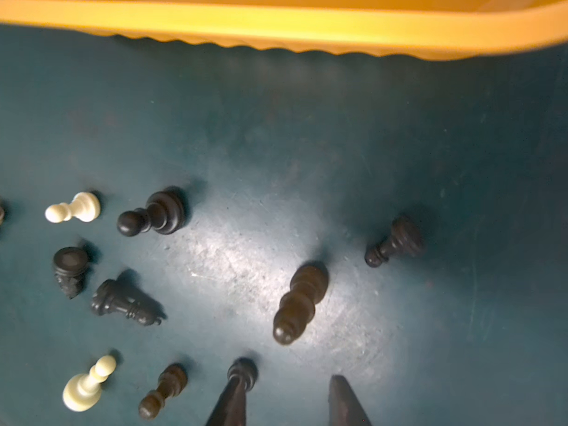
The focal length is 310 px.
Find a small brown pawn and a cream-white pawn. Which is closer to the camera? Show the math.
Small brown pawn: at (306, 292), depth ≈ 13.4 cm
Cream-white pawn: at (81, 394), depth ≈ 19.7 cm
Comparison: 13.4 < 19.7
Closer to the camera: small brown pawn
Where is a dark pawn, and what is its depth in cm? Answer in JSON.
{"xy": [406, 240], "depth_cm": 12.7}
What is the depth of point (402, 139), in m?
0.130
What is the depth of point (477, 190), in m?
0.125
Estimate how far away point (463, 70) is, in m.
0.120
